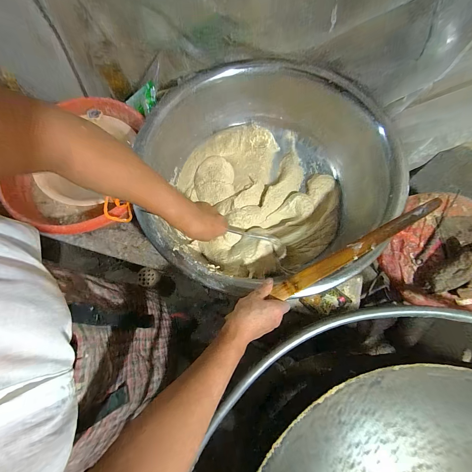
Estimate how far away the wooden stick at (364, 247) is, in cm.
46.0
